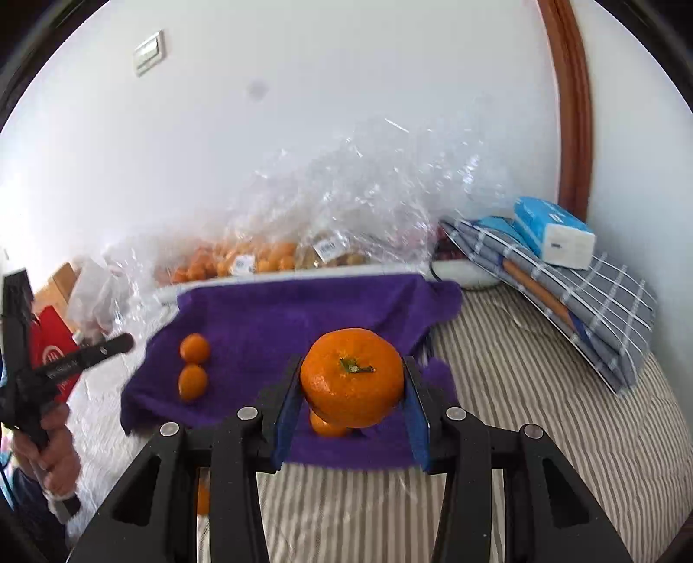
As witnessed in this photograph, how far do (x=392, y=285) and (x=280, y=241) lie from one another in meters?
0.225

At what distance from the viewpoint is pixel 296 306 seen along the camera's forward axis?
13.34 inches

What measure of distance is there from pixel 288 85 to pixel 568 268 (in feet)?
1.691

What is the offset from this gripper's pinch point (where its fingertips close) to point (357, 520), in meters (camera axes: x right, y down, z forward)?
(0.005, 0.125, 0.010)

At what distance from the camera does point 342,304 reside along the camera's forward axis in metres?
0.323

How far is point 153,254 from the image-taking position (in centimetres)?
38.1

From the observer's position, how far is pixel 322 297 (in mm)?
334

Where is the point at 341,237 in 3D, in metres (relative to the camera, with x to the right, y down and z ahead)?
(-0.011, -0.079, 0.371)

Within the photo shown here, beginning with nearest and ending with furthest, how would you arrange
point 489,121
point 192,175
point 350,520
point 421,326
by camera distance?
point 350,520
point 421,326
point 489,121
point 192,175

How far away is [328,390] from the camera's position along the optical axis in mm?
94

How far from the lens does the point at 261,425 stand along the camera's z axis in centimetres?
7.2

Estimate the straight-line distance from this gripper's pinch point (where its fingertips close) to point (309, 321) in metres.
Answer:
0.190

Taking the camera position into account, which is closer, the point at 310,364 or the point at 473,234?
the point at 310,364

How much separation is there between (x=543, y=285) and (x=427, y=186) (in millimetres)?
170

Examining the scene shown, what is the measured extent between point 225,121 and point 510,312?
549 millimetres

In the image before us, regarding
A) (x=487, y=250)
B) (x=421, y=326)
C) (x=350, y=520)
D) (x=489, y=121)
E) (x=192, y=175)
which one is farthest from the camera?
(x=192, y=175)

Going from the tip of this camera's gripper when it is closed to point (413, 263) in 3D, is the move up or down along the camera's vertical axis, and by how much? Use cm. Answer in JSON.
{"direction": "up", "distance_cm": 7.3}

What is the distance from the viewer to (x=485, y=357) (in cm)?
23.9

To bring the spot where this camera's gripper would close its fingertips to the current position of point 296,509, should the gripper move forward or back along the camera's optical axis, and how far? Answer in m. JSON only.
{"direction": "forward", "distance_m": 0.021}

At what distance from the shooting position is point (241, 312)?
1.150 ft

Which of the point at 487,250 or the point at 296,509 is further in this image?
the point at 487,250

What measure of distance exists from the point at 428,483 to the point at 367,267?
0.857ft

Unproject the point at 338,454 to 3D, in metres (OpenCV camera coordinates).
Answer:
(-0.008, 0.114, 0.165)

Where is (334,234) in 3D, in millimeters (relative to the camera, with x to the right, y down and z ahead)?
(-23, -86, 383)

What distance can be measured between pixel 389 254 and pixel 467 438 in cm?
29.5

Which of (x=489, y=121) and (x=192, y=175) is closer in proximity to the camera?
(x=489, y=121)

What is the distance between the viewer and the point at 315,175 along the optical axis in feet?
1.350
